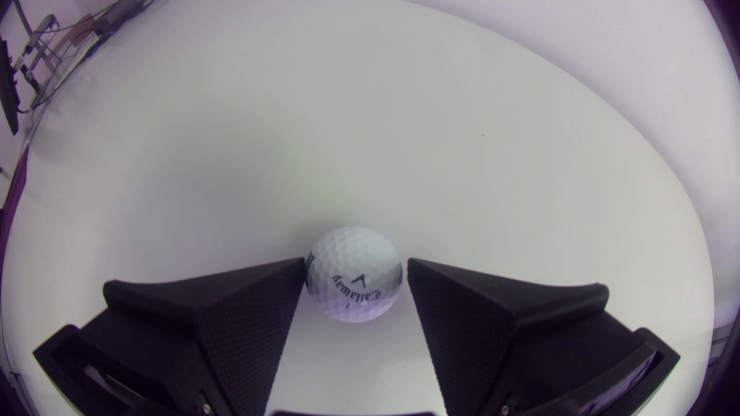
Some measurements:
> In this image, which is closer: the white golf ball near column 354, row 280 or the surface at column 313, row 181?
That would be the white golf ball near column 354, row 280.
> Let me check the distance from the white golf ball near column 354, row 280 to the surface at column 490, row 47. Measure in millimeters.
My estimate is 262mm.
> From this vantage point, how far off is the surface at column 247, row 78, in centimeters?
Maybe 20.0cm.
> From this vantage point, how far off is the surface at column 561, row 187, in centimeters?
Its depth is about 15.5cm.
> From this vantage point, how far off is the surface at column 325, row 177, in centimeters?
Somewhere near 15.9cm.
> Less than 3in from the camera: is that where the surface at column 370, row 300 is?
No
